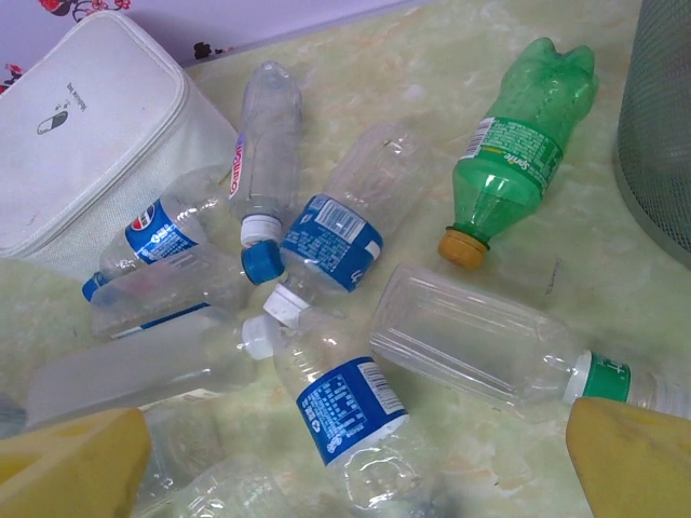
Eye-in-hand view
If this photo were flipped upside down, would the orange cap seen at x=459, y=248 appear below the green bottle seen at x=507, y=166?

no

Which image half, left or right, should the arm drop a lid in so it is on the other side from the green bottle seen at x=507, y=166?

left

